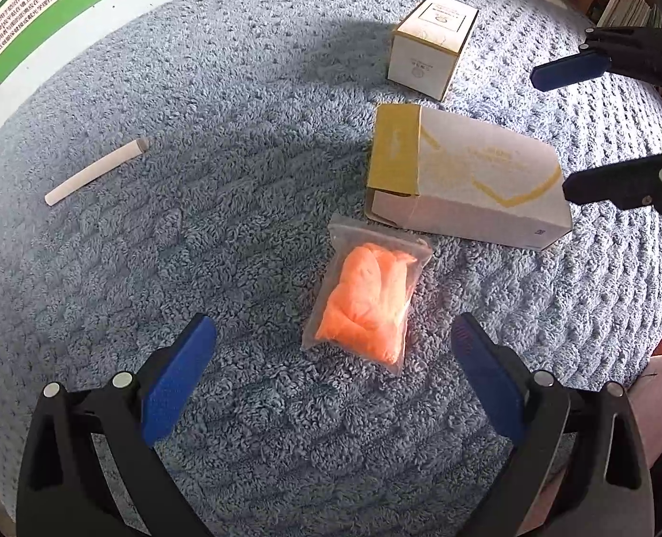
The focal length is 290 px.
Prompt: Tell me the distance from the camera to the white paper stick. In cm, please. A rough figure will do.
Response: Close to 16 centimetres.

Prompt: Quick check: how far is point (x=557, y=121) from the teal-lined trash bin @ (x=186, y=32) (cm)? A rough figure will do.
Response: I don't see a teal-lined trash bin.

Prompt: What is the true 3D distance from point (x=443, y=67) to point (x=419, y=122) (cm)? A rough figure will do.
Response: 6 centimetres

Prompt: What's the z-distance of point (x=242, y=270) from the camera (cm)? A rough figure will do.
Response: Roughly 15 centimetres from the viewpoint.

